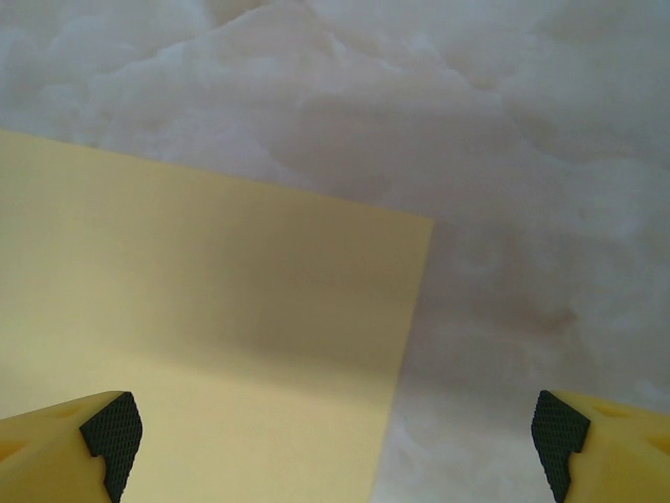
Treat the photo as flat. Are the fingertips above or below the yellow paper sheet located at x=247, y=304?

below

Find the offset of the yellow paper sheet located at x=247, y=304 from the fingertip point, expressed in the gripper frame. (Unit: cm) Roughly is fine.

3 cm to the left, 0 cm up, 4 cm forward

